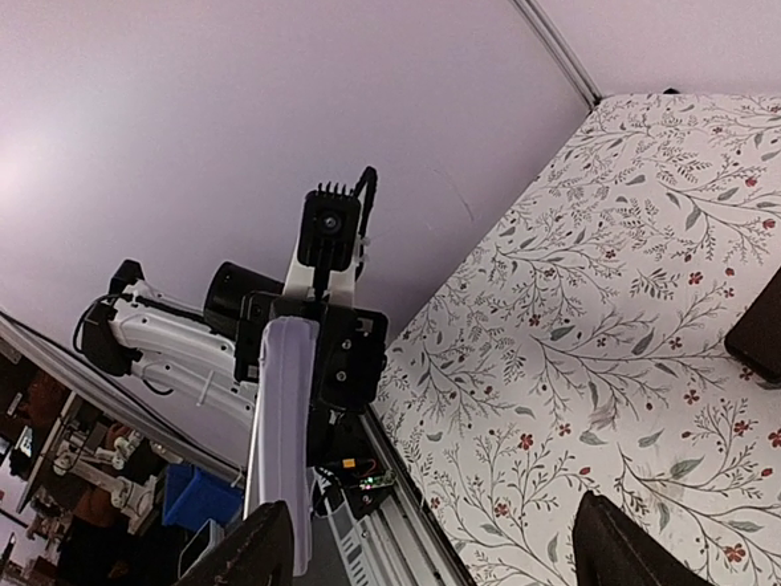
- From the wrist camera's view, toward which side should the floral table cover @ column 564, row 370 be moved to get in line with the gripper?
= left
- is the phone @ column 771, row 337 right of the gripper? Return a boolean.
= true
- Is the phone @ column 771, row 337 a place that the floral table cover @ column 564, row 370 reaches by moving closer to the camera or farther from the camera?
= closer
